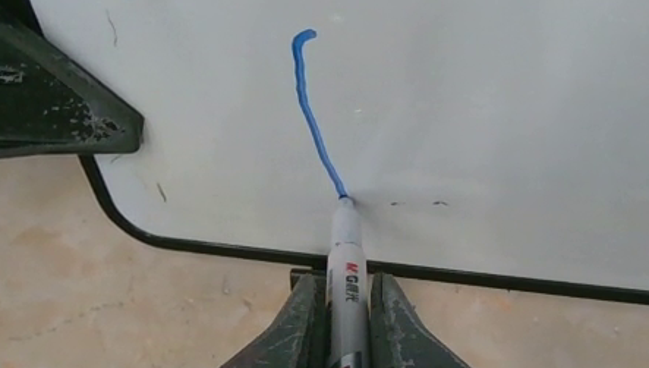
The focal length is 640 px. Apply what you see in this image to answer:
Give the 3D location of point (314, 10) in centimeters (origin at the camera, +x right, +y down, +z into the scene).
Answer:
(-0.2, -4.2, 15.7)

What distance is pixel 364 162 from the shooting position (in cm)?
18.2

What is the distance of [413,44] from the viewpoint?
0.15 meters

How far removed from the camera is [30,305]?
0.856ft

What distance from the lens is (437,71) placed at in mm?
157

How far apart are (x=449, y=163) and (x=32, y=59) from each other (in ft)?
0.39

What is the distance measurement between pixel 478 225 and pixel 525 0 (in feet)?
0.23

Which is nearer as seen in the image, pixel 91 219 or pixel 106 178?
pixel 106 178

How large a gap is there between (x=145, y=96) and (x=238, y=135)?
29 millimetres

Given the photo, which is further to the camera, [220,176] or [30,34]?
[220,176]

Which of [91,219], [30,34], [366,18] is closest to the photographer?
[366,18]

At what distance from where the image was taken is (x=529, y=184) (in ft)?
0.56

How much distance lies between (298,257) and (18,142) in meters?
0.09

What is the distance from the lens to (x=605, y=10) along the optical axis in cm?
13.6

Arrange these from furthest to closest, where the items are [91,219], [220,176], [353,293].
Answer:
[91,219]
[220,176]
[353,293]

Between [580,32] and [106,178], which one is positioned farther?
[106,178]

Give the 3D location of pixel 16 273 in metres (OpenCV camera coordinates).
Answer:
(-0.125, 0.037, 0.266)

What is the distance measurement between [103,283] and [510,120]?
0.574ft

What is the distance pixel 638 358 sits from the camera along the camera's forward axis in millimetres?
203

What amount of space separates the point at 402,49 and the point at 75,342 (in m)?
0.18

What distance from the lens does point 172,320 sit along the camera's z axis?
0.25 metres

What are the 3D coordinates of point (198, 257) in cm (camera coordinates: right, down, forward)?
(-4.8, 2.9, 25.0)

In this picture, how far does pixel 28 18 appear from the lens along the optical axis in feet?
0.61
